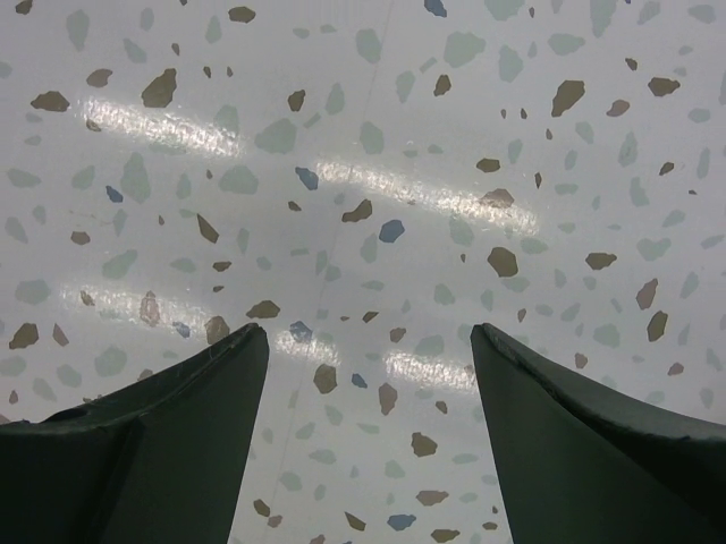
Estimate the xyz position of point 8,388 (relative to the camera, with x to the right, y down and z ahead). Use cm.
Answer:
(-21.6, 6.5, 26.2)

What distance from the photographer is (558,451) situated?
0.081 metres

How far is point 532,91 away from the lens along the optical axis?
25.5cm

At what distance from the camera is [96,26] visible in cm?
23.4

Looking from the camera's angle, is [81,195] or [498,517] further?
[498,517]

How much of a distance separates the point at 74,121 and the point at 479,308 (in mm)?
253

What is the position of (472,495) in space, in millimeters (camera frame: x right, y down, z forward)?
(67, 145, 297)

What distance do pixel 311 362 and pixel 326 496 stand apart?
9.3 centimetres

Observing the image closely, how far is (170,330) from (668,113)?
1.061 ft

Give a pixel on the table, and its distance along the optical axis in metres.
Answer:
(365,331), 0.272 metres

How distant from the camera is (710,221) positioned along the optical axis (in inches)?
10.88

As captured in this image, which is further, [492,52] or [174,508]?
[492,52]

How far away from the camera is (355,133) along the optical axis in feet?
0.828

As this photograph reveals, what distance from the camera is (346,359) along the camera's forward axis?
274mm

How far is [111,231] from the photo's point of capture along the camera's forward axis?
0.252 m

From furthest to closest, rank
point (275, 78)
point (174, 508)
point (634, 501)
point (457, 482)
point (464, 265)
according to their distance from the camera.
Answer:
point (457, 482), point (464, 265), point (275, 78), point (174, 508), point (634, 501)

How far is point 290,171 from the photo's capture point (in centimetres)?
25.3

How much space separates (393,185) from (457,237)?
1.95 inches
